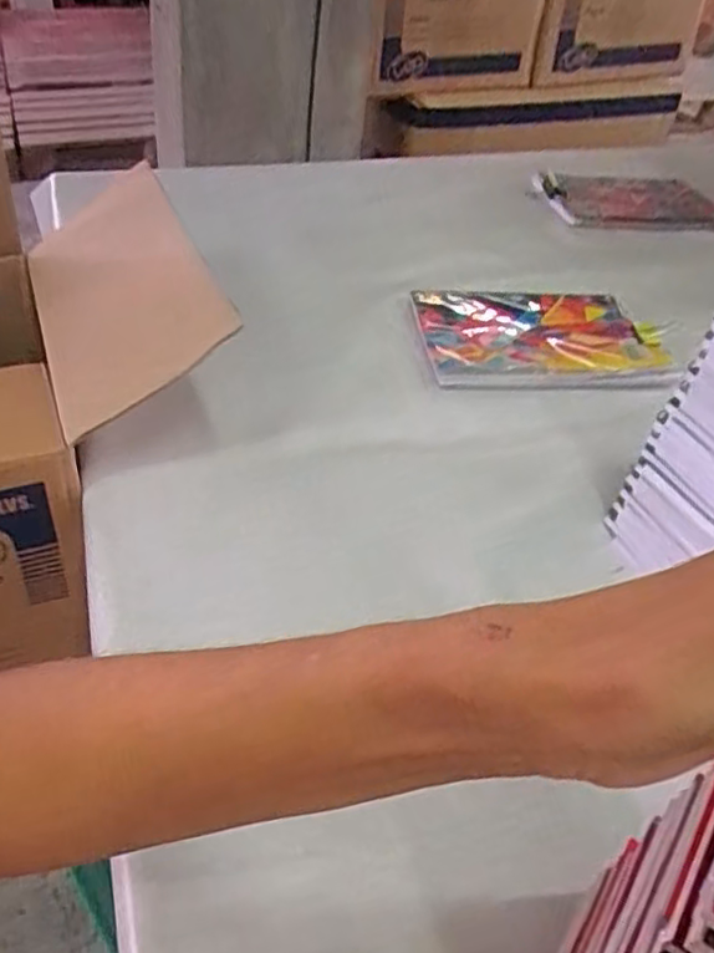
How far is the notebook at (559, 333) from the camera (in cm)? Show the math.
Opposite edges: (420, 338), (662, 338)
Physical size ~ 22.0 cm
Apparent size = 662 - 420 = 242 px
Focal length ~ 780 px
Distance from the camera = focal length * physical size / apparent size = 780 * 22.0 / 242 = 70.9 cm
